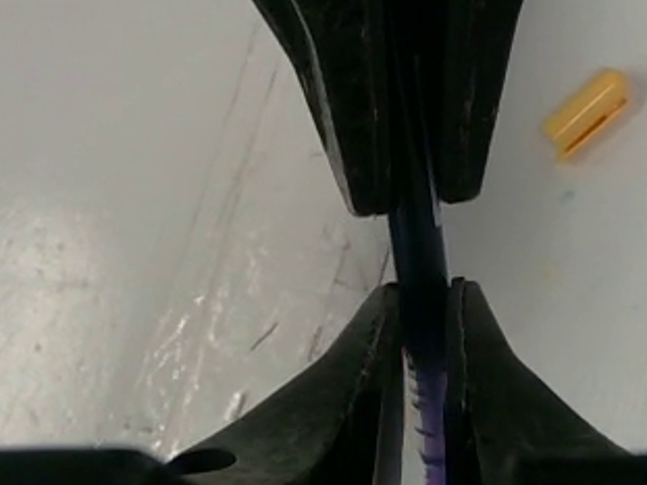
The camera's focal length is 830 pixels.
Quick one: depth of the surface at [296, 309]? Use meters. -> 0.396 m.
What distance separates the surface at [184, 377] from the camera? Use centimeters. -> It's 42.2 cm away.
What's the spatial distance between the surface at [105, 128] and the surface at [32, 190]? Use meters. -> The distance is about 0.057 m.
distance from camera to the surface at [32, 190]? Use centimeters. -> About 49.2 cm.
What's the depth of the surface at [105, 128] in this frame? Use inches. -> About 18.7 in from the camera.
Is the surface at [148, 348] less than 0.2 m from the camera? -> no
